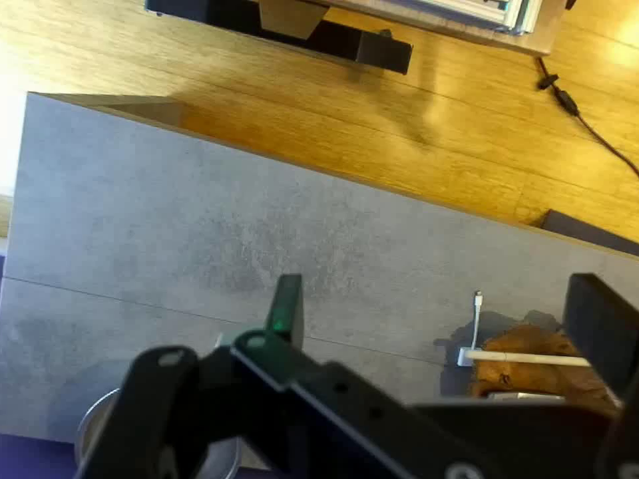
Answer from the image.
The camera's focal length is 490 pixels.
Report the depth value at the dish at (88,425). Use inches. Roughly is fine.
It's 23in away.

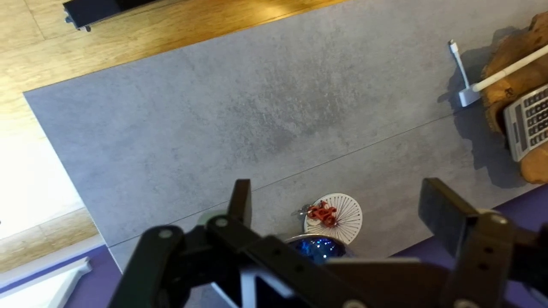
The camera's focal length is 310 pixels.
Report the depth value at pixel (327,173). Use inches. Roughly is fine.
It's 20in away.

